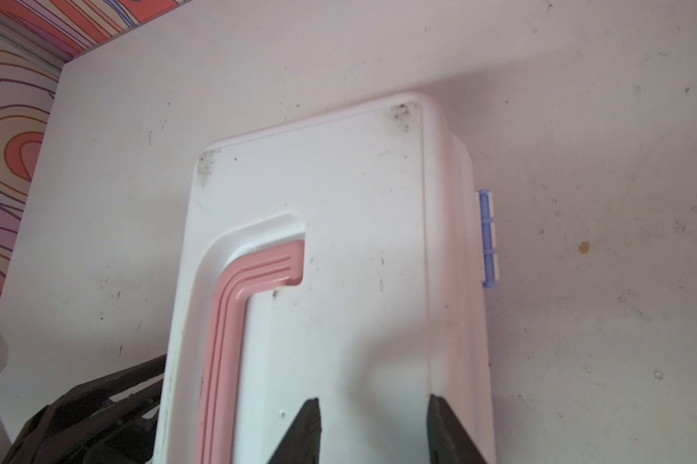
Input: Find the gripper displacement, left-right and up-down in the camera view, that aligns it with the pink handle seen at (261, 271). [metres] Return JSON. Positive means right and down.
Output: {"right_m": -0.048, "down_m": -0.013}
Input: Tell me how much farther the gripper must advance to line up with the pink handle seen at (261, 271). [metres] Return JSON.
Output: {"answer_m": 0.060}
